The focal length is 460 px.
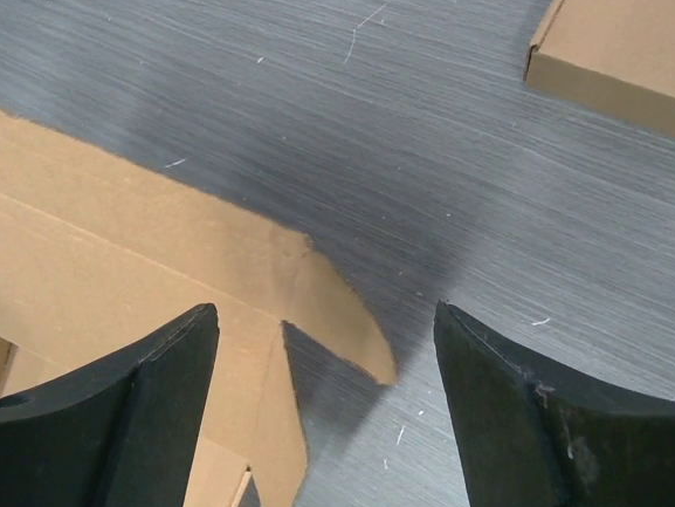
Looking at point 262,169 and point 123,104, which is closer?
point 262,169

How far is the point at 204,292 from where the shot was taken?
7.98 inches

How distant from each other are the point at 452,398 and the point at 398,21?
32.9 centimetres

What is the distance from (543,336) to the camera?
0.33 metres

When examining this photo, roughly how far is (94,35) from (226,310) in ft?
1.35

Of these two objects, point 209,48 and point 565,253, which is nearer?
point 565,253

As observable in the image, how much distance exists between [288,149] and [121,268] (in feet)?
0.69

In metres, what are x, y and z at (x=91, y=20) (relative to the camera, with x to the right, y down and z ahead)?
(-0.254, -0.241, 0.466)

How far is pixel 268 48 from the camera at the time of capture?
40.2 centimetres

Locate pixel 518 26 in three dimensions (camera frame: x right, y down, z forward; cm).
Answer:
(13.4, -16.8, 34.0)

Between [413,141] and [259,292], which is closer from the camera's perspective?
[259,292]

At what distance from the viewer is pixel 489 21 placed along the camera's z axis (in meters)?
0.35

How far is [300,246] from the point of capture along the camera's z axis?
158 mm

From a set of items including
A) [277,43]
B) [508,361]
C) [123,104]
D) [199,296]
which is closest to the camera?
[508,361]

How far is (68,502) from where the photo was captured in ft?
0.22

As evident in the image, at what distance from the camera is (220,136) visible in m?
0.41

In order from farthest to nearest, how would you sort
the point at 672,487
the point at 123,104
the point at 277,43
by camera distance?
1. the point at 123,104
2. the point at 277,43
3. the point at 672,487

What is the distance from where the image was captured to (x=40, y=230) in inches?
8.63

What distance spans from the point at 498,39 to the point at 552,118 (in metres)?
0.07

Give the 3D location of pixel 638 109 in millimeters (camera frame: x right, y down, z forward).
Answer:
(190, -91, 291)

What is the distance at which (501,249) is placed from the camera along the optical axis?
33.9cm

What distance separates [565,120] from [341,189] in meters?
0.17

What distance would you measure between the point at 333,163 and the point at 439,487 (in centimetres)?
26.7
